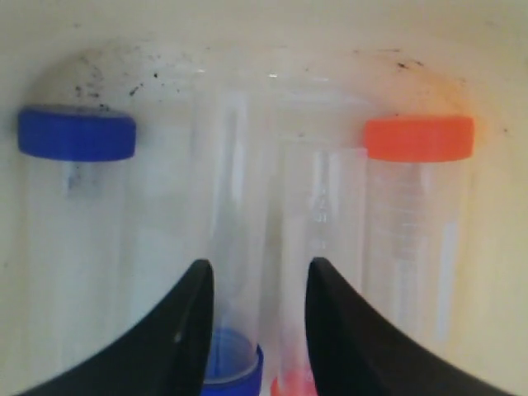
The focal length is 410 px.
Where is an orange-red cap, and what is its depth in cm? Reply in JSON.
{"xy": [398, 139], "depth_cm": 13.6}
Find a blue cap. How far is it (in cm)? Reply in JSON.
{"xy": [54, 132], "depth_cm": 12.7}
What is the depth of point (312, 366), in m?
0.11
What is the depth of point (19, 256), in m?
0.15
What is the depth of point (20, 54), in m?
0.14
